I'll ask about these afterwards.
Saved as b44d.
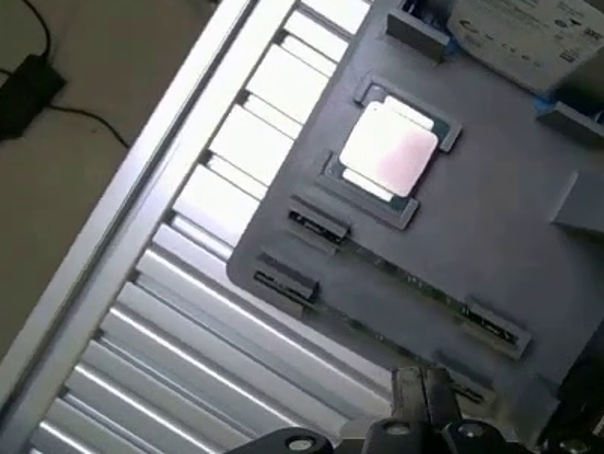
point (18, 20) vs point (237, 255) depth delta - 900 millimeters
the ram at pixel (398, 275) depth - 321 millimeters
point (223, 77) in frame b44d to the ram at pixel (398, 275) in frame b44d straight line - 147 millimeters
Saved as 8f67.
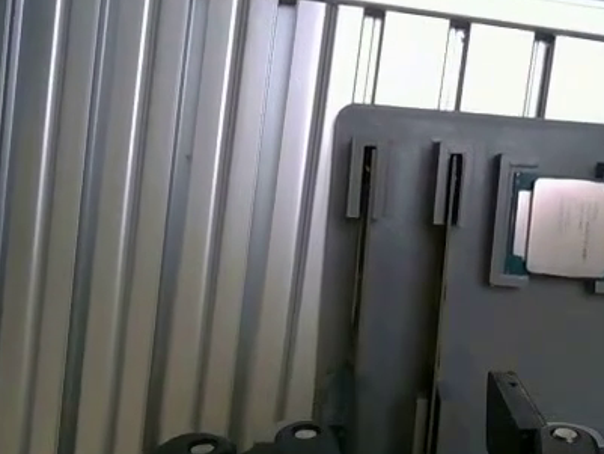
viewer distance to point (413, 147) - 263 millimeters
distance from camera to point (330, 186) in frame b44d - 314 millimeters
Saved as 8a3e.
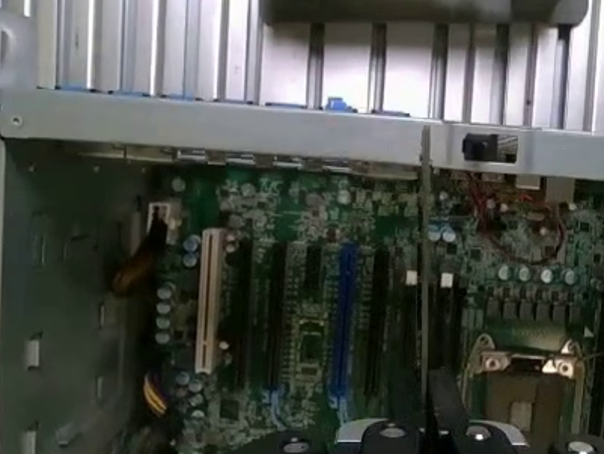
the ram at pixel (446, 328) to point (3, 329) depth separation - 123 millimeters
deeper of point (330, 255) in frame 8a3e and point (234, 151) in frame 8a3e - point (330, 255) in frame 8a3e
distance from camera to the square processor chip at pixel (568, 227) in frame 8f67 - 244 millimeters
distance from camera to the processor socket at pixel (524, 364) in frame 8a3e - 357 millimeters
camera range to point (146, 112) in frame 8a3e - 214 millimeters
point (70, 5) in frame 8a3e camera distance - 383 millimeters
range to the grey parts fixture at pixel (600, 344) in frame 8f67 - 260 millimeters
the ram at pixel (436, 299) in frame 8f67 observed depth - 266 millimeters
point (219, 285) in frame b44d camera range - 346 millimeters
